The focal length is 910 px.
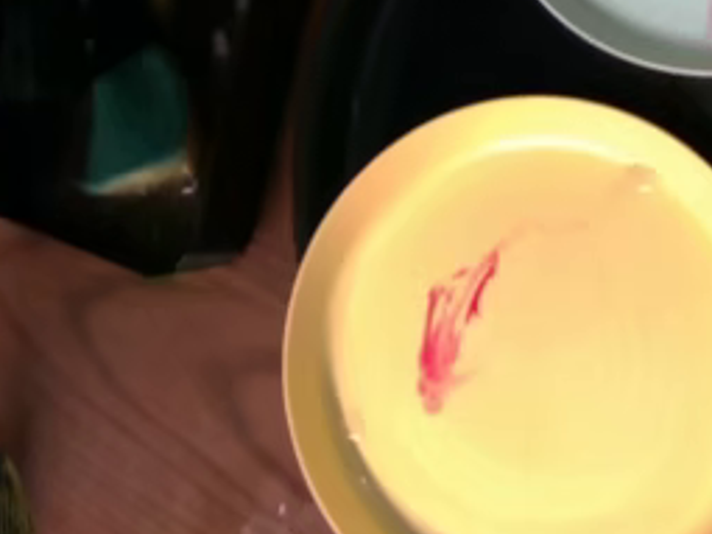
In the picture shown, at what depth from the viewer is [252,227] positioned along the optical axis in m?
0.425

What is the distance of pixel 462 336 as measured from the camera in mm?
347

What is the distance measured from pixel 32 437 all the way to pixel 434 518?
267 mm

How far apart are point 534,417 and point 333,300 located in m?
0.092

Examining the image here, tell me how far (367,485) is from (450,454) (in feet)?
0.114

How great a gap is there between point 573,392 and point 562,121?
97 millimetres

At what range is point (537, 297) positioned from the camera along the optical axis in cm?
33.5

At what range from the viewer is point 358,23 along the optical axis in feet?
1.283

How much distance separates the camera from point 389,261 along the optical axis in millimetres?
362

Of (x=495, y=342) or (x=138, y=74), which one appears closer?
(x=495, y=342)

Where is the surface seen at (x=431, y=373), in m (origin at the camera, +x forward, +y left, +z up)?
(0.351, -0.029, -0.040)

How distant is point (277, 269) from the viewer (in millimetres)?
421

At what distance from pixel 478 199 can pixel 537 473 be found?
0.337 ft

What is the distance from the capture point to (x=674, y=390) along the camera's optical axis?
0.306 meters

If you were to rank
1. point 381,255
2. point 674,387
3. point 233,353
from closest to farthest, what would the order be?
1. point 674,387
2. point 381,255
3. point 233,353

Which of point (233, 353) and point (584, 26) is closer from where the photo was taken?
point (584, 26)

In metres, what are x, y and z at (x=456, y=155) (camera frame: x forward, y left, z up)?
(0.349, -0.040, 0.044)

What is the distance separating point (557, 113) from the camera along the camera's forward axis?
0.324m

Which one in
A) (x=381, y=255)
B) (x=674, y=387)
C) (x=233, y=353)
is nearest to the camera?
(x=674, y=387)

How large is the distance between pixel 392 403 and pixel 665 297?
0.112m

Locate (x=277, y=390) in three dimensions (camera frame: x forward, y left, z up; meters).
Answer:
(0.418, 0.034, -0.054)

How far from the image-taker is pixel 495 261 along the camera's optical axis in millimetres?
344
